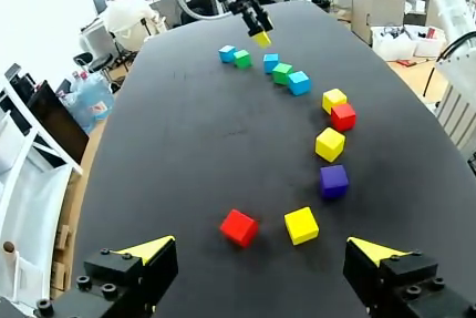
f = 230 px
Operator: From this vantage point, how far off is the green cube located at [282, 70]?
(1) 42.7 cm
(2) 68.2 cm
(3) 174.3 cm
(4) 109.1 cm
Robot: 1
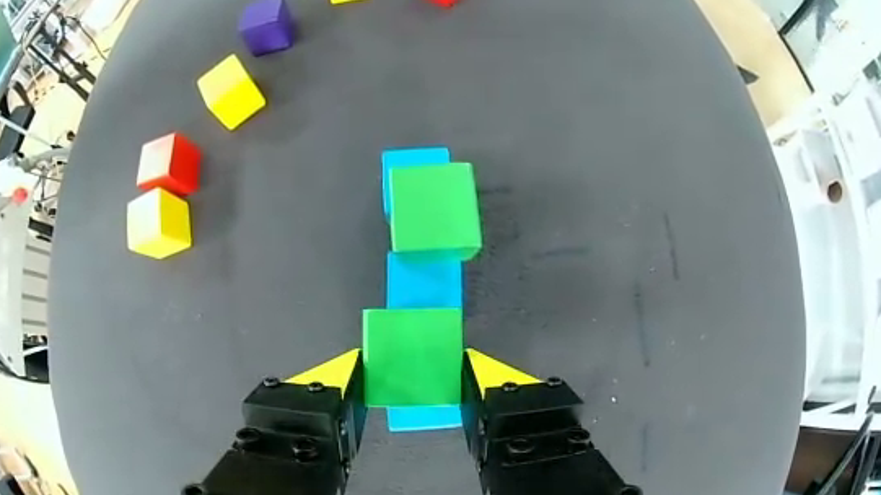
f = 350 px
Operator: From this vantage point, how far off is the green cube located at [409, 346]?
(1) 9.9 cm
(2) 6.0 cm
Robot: 1
